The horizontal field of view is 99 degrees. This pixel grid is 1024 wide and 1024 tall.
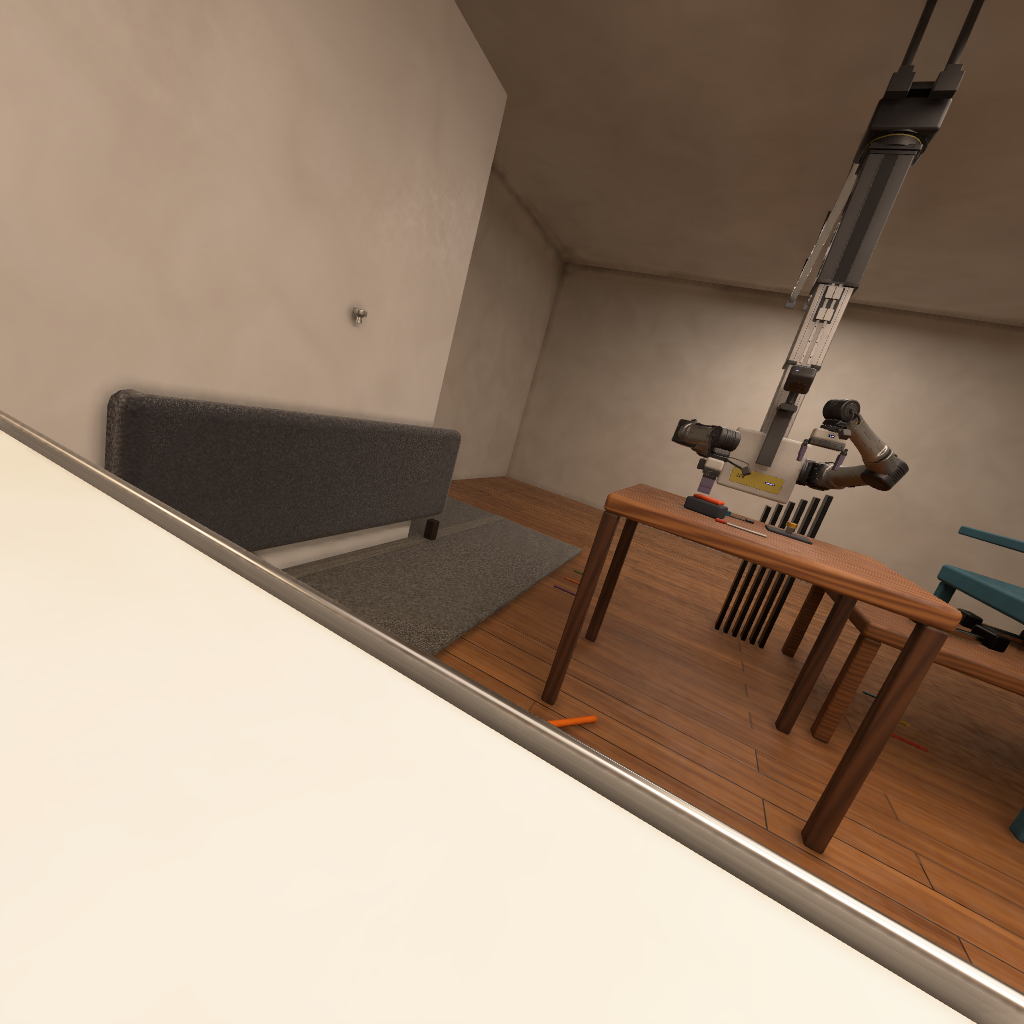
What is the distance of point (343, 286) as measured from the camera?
1.659 m

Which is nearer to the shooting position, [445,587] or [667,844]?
[667,844]

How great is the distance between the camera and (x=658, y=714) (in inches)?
65.03

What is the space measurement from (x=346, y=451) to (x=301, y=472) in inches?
8.80

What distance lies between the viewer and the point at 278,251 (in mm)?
1406

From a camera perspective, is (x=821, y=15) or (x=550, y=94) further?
(x=550, y=94)

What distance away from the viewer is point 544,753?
0.178 metres

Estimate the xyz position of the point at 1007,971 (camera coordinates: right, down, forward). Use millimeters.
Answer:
(1190, 1104, 1042)

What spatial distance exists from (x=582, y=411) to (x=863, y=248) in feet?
12.319

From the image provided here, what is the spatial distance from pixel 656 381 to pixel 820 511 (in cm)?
305.9

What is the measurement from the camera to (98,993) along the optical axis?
0.260 feet

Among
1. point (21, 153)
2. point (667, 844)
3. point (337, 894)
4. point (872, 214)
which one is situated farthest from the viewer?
point (872, 214)

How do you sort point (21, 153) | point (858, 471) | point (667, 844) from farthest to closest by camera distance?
point (858, 471), point (21, 153), point (667, 844)

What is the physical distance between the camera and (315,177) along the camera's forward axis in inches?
56.25

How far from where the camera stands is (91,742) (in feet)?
0.401

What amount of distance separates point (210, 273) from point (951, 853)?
113.18 inches

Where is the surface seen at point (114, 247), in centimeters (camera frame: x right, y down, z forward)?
(-97.5, -64.9, 106.4)

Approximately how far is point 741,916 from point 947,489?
5.644 meters

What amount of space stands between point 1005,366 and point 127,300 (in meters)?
6.031

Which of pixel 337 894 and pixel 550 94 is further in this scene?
pixel 550 94

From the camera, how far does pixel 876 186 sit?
168.0cm

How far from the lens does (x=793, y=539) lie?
148.4 centimetres

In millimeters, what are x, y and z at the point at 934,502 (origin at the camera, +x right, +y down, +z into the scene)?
(4013, -90, 4121)
